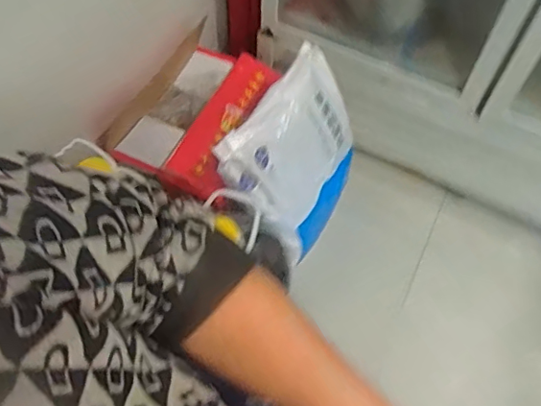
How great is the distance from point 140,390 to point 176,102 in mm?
1162

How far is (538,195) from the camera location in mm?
1372

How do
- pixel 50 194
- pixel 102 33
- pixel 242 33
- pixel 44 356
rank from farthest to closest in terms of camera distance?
pixel 242 33
pixel 102 33
pixel 50 194
pixel 44 356

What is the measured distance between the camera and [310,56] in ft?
3.70

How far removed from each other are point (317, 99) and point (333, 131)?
0.11m

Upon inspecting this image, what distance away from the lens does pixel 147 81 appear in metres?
1.21

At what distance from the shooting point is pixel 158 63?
1.23 meters

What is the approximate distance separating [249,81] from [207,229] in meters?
1.09

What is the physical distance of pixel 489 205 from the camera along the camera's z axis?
59.05 inches

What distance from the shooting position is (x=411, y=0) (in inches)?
50.87

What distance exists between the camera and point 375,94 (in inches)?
53.94

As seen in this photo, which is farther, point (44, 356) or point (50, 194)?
point (50, 194)

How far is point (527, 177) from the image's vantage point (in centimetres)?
134.6

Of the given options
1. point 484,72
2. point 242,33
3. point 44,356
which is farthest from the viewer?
point 242,33

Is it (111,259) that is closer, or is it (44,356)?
(44,356)

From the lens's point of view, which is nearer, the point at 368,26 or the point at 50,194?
the point at 50,194

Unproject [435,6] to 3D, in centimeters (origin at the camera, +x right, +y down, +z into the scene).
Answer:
(49.8, -59.2, 153.4)

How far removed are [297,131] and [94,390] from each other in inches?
37.91

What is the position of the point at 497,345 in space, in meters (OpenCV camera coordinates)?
(0.620, 0.381, 1.474)

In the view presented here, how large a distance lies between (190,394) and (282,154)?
2.905 ft

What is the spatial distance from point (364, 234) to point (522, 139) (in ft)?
1.72

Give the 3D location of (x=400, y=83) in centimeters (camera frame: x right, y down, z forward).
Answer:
(33.1, -30.6, 131.7)

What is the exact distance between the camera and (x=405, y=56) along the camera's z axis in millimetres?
1690
